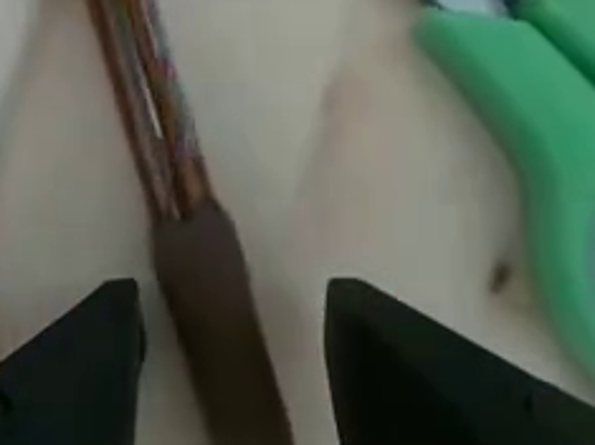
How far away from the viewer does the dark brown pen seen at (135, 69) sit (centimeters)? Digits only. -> 10.6
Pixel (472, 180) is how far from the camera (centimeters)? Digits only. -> 12.4
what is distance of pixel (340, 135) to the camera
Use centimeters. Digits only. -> 11.8
